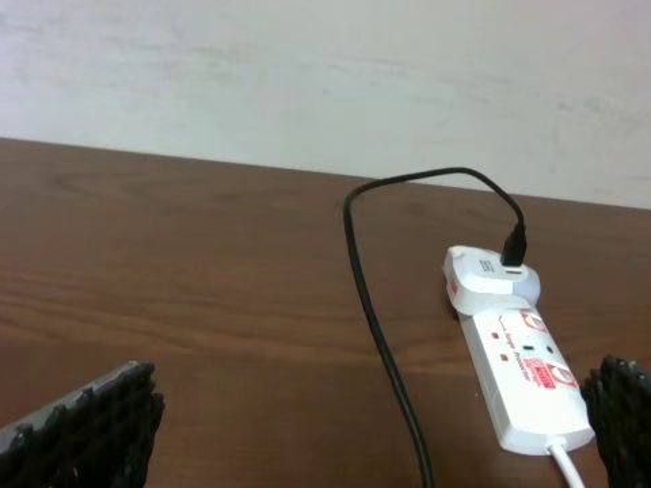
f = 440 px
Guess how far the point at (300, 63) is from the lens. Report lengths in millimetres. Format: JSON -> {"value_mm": 544}
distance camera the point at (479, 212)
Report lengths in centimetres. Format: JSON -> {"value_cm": 54.0}
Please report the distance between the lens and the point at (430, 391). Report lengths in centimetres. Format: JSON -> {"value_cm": 30.0}
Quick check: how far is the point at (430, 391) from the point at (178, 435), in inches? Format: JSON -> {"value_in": 6.4}
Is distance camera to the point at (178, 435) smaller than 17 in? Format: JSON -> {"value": true}
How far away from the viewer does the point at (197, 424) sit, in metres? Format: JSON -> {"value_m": 0.273}
